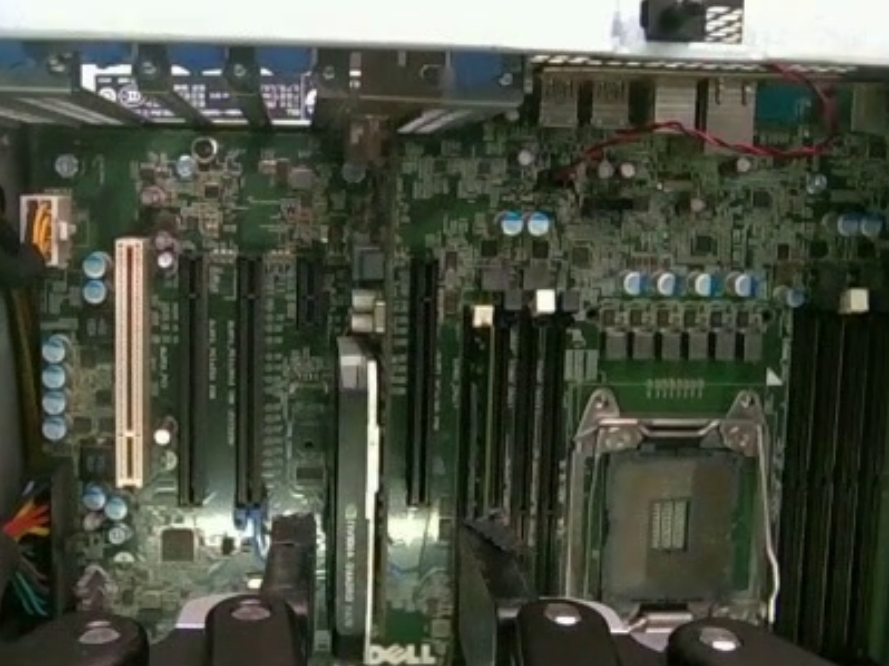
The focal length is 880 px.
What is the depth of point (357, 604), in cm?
24.9
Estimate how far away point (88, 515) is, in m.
0.309
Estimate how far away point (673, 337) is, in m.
0.316
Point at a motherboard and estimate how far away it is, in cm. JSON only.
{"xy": [513, 321], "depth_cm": 30.6}
